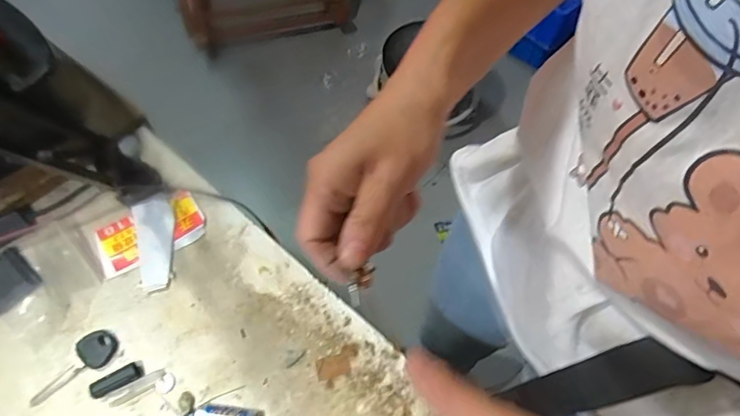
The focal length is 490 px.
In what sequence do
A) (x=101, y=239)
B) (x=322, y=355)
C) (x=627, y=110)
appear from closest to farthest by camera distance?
1. (x=627, y=110)
2. (x=322, y=355)
3. (x=101, y=239)

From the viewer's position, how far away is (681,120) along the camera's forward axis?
0.18 m

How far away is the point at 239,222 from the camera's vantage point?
0.52 meters

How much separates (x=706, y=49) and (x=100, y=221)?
54.0 centimetres

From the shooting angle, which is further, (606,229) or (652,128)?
(606,229)

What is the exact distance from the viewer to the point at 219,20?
1569 mm

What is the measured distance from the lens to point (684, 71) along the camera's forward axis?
0.578ft

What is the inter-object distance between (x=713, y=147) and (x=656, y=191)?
2.9 centimetres

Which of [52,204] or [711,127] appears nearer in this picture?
[711,127]

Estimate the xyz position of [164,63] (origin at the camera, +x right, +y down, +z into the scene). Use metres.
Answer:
(-0.845, -0.600, 2.016)

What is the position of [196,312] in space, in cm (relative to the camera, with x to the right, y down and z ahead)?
(-16.3, 9.8, 46.9)

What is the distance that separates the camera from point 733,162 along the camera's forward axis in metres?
0.17

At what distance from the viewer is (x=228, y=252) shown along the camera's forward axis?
0.50 metres

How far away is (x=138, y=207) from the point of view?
0.52m

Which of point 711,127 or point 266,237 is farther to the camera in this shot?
point 266,237

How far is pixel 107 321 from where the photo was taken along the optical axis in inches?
18.19

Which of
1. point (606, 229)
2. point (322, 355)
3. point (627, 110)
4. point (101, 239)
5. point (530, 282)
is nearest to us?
point (627, 110)

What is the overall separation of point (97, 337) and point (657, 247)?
0.45 metres

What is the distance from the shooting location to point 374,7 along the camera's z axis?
1.79m

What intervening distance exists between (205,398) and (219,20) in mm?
1415

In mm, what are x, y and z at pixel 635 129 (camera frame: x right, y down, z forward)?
(112, -33, 200)

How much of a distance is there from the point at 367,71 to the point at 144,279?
1.33m

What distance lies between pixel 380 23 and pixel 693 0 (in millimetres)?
1717
